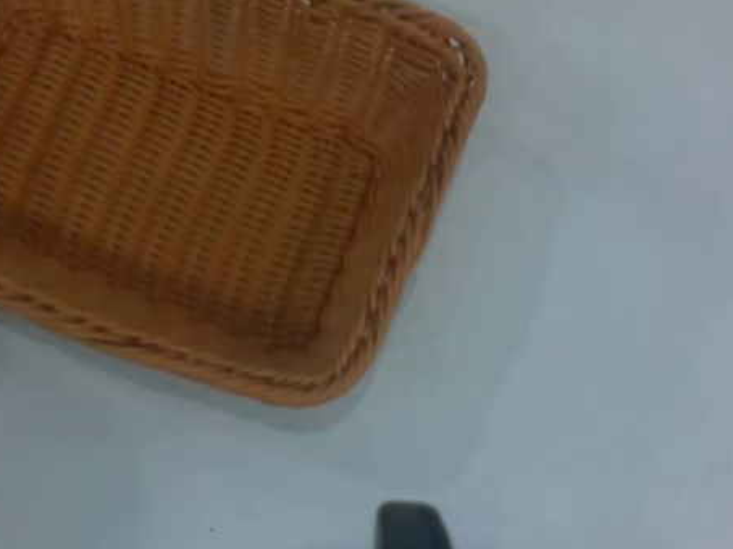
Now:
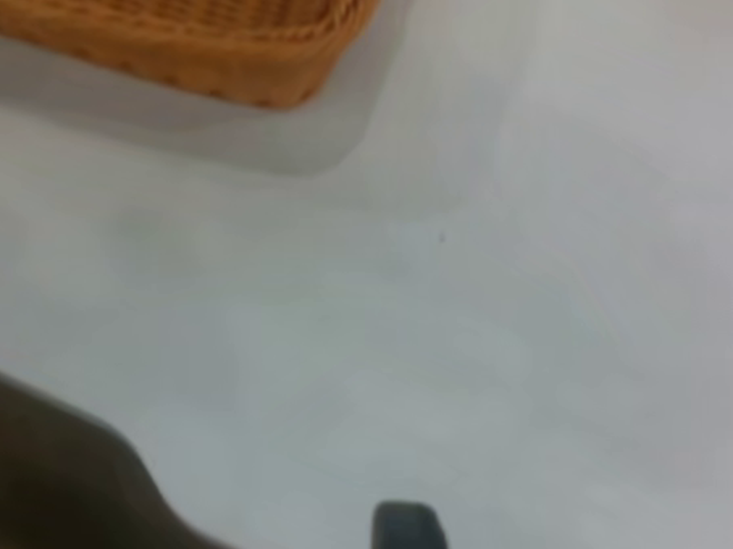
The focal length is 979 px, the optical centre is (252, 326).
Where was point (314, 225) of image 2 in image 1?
[311, 487]
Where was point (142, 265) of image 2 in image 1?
[150, 516]
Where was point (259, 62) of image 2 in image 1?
[262, 400]
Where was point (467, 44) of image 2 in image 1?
[473, 303]
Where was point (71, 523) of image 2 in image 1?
hidden
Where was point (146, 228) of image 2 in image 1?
[156, 478]
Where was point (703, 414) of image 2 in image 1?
out of view
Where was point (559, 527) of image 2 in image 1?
out of view
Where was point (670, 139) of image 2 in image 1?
[656, 424]
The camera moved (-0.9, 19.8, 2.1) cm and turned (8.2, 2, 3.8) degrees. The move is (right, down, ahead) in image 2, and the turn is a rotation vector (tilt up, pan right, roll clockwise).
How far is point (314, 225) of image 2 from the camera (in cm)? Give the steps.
In image 1: (311, 487)
Lens distortion: small
Corrected for the turn = (311, 487) rotated by (-8.2, -2, -3.8) degrees = (294, 632)
Shift in y = 632 - 225 = 407 px
Pixels from centre = 632 - 326 = 306 px
Depth = (focal length * move down - pixels from centre * move ahead) / shift = (979 * 19.8 - 306 * 2.1) / 407 = (19384.2 - 642.6) / 407 = 18741.6 / 407 = 46.0 cm
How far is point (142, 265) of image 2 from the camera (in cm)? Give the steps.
In image 1: (150, 516)
Lens distortion: small
Corrected for the turn = (150, 516) rotated by (-8.2, -2, -3.8) degrees = (129, 676)
Shift in y = 676 - 265 = 411 px
Pixels from centre = 676 - 326 = 350 px
Depth = (focal length * move down - pixels from centre * move ahead) / shift = (979 * 19.8 - 350 * 2.1) / 411 = (19384.2 - 735) / 411 = 18649.2 / 411 = 45.4 cm
